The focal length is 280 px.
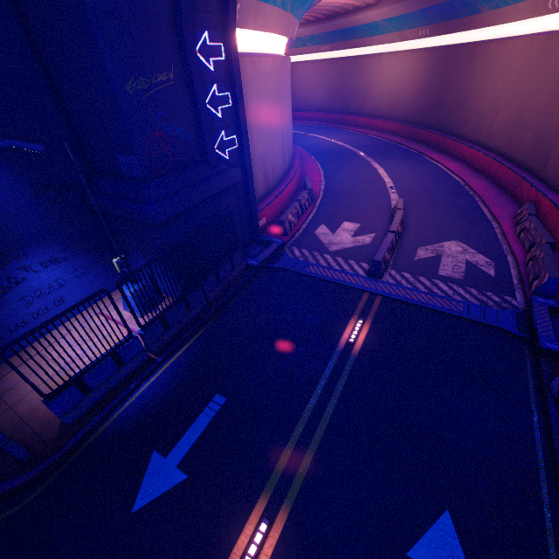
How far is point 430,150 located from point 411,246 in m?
18.1

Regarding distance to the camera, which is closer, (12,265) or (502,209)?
(12,265)

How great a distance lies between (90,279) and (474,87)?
2894cm

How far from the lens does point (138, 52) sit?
742 centimetres

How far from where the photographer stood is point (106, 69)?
22.8 ft

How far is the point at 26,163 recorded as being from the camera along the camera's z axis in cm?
830

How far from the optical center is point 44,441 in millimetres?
6949

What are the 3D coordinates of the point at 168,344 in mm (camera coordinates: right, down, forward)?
(-3664, 2141, 9195)

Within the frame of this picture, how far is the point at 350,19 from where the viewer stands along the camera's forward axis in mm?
30719

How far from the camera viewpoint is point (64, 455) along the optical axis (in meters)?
6.76

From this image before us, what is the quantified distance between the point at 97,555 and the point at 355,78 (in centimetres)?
4598

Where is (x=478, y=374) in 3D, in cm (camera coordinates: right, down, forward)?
(556, 265, 782)

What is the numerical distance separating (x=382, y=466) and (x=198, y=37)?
1299cm

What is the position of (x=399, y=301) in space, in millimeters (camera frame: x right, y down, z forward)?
(4451, 826, 10359)

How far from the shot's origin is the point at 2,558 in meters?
5.41

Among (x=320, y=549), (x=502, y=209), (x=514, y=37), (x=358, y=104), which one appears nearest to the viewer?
(x=320, y=549)

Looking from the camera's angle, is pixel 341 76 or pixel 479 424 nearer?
pixel 479 424

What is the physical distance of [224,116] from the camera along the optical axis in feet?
34.5

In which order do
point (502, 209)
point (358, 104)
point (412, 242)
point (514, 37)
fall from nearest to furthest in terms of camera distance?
point (412, 242), point (502, 209), point (514, 37), point (358, 104)

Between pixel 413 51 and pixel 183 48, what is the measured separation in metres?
29.8

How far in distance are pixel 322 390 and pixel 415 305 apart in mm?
4936

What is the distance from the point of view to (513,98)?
58.6 feet

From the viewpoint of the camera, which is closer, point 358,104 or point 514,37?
point 514,37
